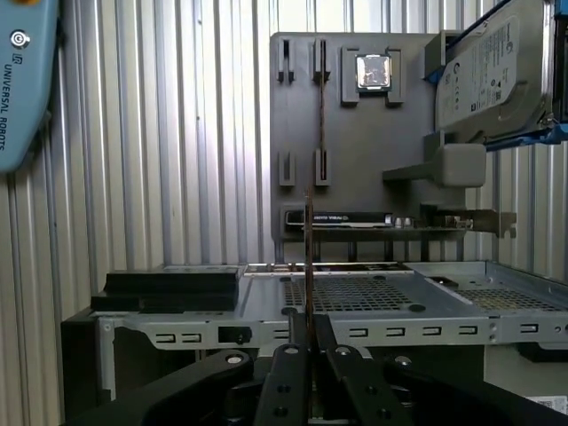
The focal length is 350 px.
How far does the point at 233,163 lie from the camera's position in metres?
0.365

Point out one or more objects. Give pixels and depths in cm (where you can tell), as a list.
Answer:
- silver hard drive (488,74): 27.2 cm
- thin strip (308,253)
- small silver processor (373,73): 34.6 cm
- grey parts tray (355,160): 36.1 cm

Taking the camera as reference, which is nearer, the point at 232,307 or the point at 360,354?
the point at 360,354

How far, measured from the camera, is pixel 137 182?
363 millimetres

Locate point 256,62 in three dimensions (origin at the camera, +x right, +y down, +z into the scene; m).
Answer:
(-0.029, -0.159, 0.360)

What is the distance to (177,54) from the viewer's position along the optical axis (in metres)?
0.358

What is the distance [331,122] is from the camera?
0.358m

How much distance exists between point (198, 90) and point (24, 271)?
0.264 meters

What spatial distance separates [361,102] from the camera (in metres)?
0.358

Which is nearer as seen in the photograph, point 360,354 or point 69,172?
point 360,354

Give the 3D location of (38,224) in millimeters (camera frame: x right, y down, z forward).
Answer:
(-258, 9, 364)

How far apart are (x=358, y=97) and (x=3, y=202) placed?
38.2cm

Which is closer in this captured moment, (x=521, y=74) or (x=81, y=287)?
(x=521, y=74)

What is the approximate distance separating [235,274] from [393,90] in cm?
24.5

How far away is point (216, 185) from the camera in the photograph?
36.6 cm

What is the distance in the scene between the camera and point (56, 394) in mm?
372

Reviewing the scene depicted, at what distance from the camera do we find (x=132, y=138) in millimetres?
361

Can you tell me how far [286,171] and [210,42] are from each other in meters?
0.156
